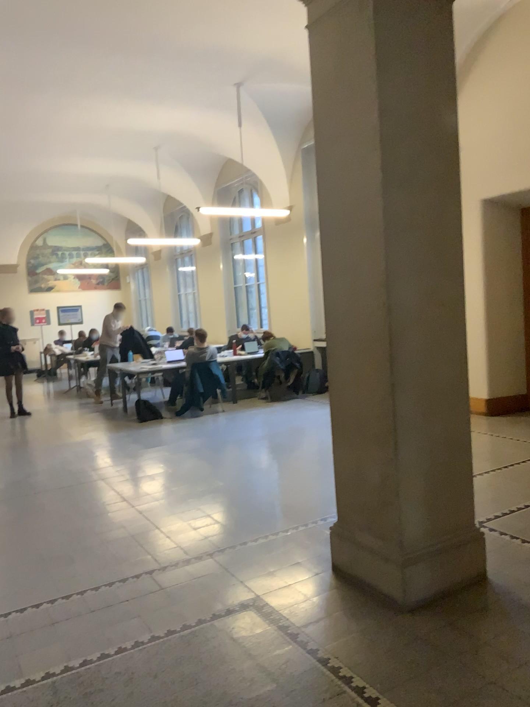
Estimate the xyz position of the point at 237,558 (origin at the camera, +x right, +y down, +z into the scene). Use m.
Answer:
(-0.16, 1.28, 3.55)

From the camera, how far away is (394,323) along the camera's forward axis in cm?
288

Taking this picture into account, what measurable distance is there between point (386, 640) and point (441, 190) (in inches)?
84.3

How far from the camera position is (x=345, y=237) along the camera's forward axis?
3.05 metres

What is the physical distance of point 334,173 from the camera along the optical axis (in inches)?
123

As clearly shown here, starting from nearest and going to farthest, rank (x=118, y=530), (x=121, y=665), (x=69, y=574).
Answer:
(x=121, y=665) → (x=69, y=574) → (x=118, y=530)

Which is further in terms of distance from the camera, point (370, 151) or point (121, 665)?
point (370, 151)

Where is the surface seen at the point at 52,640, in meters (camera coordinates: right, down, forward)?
(-1.00, 1.40, 2.79)

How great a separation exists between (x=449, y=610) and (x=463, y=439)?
0.85 m

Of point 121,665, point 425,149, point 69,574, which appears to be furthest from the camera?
point 69,574

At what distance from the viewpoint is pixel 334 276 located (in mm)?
3139

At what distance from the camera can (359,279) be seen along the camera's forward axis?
3033mm

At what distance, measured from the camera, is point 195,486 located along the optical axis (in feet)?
16.2

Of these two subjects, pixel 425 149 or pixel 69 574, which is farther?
pixel 69 574

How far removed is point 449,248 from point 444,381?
26.6 inches

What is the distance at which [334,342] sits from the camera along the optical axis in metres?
3.24

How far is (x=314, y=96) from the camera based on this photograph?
325 centimetres

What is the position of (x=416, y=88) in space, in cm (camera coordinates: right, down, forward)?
(74, -124, 284)

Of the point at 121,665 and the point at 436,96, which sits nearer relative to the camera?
the point at 121,665

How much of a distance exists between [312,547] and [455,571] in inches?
36.0

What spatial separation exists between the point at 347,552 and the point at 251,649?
0.83 metres

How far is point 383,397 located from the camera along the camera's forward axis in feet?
9.97

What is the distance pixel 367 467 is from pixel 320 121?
1904mm
